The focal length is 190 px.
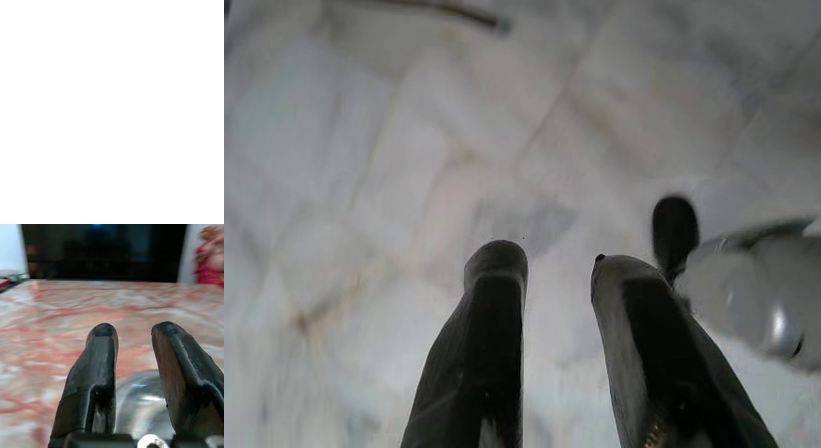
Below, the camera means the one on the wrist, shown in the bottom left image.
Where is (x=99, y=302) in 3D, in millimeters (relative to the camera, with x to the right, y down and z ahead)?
(-38, -106, 594)

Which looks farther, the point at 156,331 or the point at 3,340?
the point at 3,340

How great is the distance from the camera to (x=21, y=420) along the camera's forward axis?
0.213 metres

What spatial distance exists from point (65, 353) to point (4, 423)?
5.89 inches

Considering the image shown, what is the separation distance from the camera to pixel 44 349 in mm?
346

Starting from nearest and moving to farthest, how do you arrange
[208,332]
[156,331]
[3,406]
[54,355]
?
[156,331] < [3,406] < [54,355] < [208,332]

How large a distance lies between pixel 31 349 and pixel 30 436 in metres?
0.180

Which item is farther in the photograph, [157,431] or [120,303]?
[120,303]

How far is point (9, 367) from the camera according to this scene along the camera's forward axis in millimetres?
296

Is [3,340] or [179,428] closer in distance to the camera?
[179,428]

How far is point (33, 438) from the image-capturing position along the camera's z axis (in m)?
0.194

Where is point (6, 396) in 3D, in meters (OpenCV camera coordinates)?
(-0.138, 0.080, 0.242)

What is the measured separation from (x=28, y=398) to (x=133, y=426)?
0.142 m

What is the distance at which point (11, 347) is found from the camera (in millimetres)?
345

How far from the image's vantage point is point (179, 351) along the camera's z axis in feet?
0.224

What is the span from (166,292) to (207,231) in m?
0.664

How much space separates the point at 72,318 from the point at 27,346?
15.2cm

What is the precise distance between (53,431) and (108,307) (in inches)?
19.90

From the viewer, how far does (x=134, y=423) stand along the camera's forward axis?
0.191 metres

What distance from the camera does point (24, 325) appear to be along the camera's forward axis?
43.1 centimetres

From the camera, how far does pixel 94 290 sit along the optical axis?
0.784 meters

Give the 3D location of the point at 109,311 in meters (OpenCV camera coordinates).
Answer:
(-0.008, -0.068, 0.522)

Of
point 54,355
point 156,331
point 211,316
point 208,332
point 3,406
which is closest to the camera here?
point 156,331
